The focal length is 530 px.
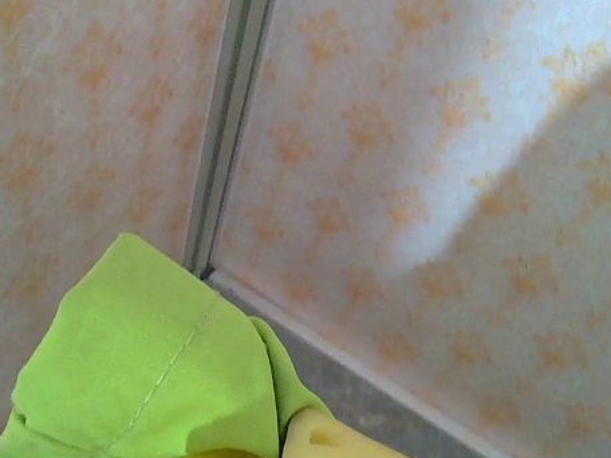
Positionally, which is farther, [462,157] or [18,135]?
[462,157]

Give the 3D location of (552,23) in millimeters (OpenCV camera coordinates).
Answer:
(192, -160, 427)

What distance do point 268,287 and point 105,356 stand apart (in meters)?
0.64

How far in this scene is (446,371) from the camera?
25.39 inches

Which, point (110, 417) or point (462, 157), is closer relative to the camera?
point (110, 417)

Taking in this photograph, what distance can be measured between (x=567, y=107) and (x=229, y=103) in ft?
1.06

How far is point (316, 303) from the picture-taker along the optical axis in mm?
692

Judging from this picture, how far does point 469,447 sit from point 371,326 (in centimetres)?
18.4

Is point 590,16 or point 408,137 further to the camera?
point 408,137

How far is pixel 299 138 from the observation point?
0.58 meters

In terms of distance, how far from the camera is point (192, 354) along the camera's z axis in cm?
8.3

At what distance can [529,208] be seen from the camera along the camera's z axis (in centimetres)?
50.4

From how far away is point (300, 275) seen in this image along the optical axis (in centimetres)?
68.1

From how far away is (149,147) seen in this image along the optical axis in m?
0.51

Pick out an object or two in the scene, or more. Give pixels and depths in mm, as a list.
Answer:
- green cloth (144, 368): 80 mm
- metal corner post (237, 87): 558 mm

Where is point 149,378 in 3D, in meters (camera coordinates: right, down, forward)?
(-0.024, 0.023, 0.080)

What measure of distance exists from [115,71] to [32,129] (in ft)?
0.27

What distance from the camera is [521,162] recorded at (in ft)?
1.60
